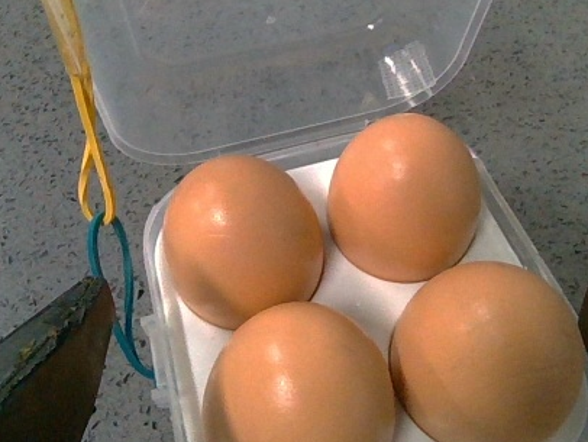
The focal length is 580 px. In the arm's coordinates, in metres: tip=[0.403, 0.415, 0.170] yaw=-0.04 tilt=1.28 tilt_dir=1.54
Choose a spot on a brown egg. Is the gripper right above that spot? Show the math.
Brown egg: pixel (487, 355)
Going straight down, the gripper lands at: (329, 347)
Gap right in the picture ≈ 0.033 m
Gap up in the picture ≈ 0.000 m
Picture right, in the arm's axes = (cos(yaw), sin(yaw)) = (cos(-0.04), sin(-0.04)) = (0.999, -0.040)
Picture up, in the arm's axes = (-sin(yaw), cos(yaw)) = (0.040, 0.999)
Move = gap right * picture right + gap up * picture up = 0.033 * (0.999, -0.040) + 0.000 * (0.040, 0.999) = (0.033, -0.001) m
New position = tip + move = (0.403, 0.415) + (0.033, -0.001) = (0.436, 0.414) m
Length of the move = sqrt(0.033^2 + (-0.001)^2) = 0.033 m
Lined up (within 0.02 m)? 0.033 >= 0.02, so no
